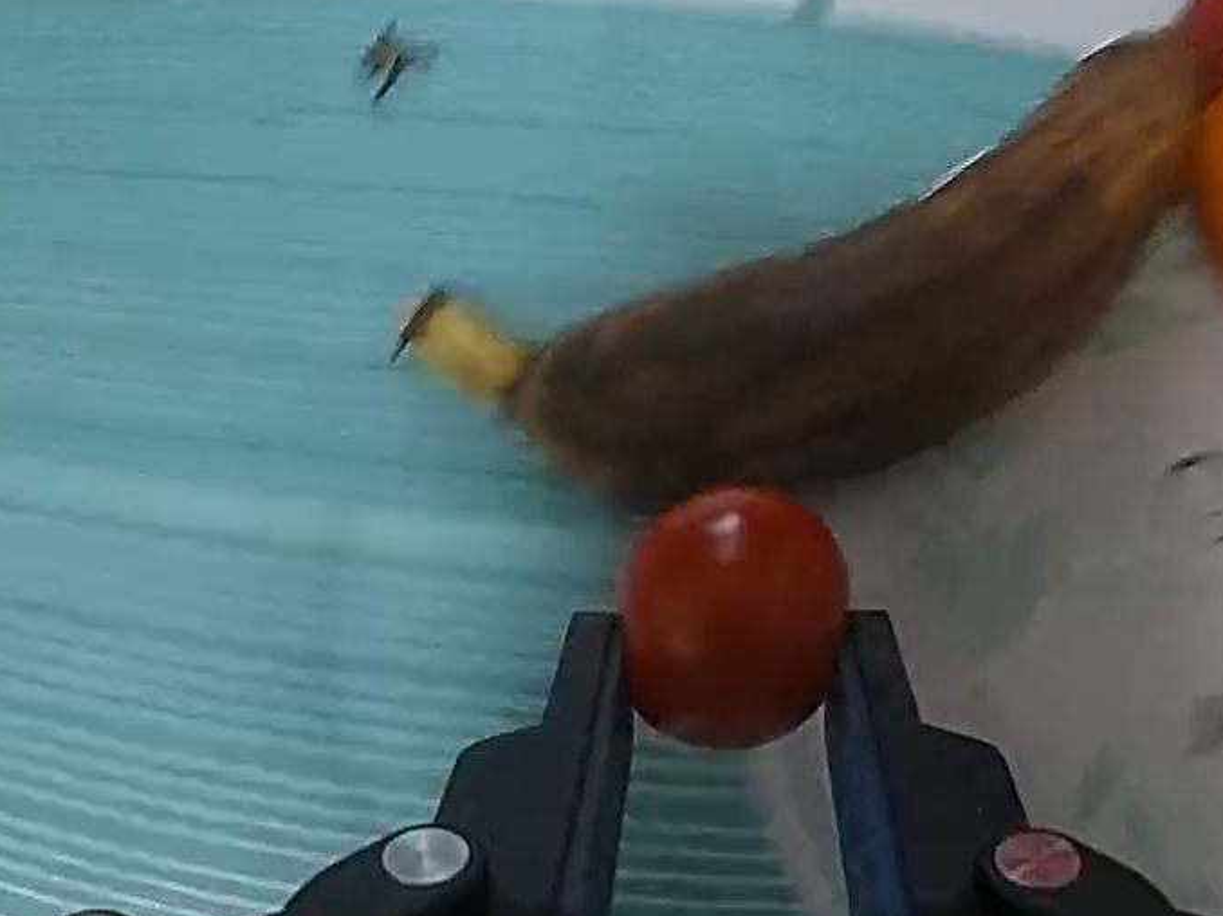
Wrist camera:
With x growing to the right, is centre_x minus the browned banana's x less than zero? yes
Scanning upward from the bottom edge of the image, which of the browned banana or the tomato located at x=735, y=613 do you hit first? the tomato
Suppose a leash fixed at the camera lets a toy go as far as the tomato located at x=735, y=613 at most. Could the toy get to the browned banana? no
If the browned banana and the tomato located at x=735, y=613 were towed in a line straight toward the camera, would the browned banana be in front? no
